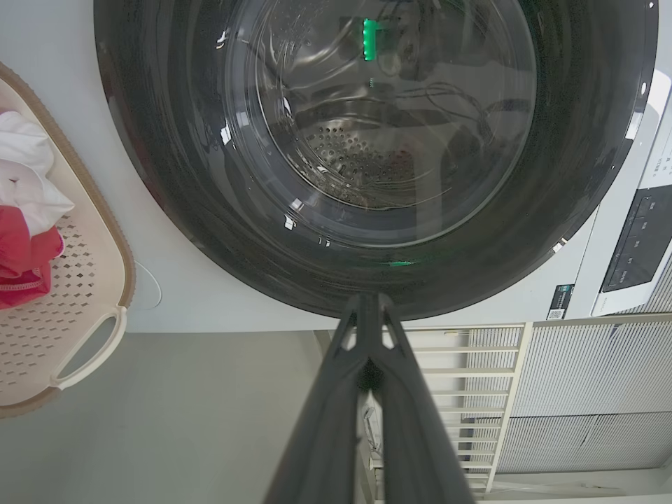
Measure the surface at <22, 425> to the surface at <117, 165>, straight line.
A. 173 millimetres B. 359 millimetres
B

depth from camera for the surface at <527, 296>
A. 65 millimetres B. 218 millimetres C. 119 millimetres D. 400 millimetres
D

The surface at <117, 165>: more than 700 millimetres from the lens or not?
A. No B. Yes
A

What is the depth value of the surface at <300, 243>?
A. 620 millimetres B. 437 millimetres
B

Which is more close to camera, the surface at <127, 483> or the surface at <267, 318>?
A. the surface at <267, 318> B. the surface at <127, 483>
A

